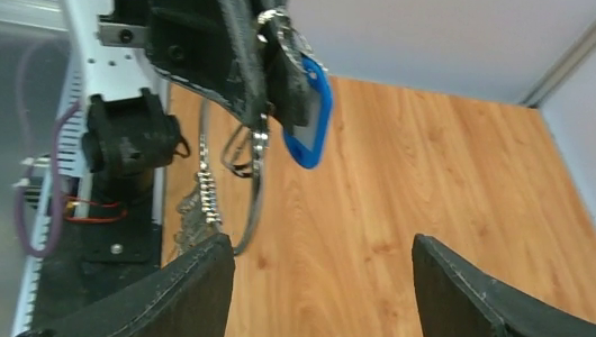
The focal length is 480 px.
[INFO] distance from camera to pixel column 460, row 322: 96 millimetres.
[INFO] farther of pixel column 461, row 105 and pixel column 190, row 130: Pixel column 461, row 105.
[INFO] depth of pixel column 367, row 130: 768 millimetres.
